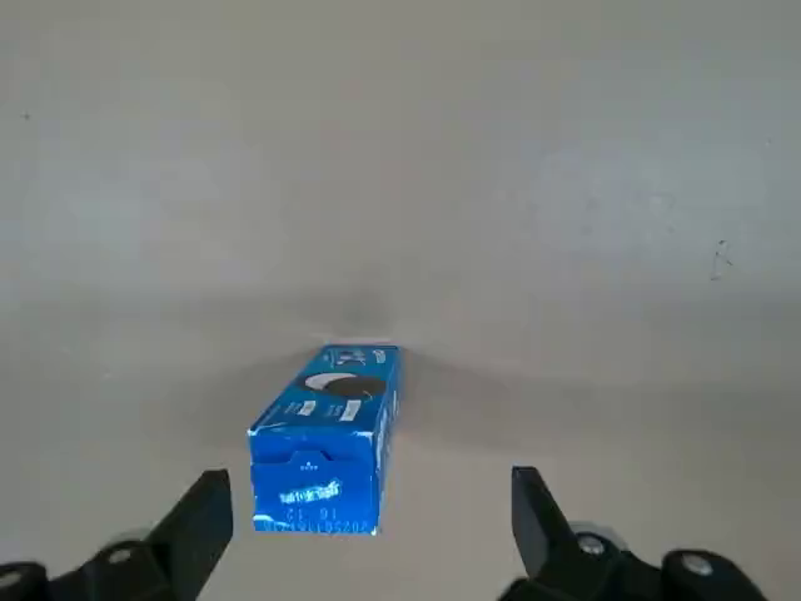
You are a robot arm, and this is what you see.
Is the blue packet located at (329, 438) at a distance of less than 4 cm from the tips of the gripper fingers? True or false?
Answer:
false
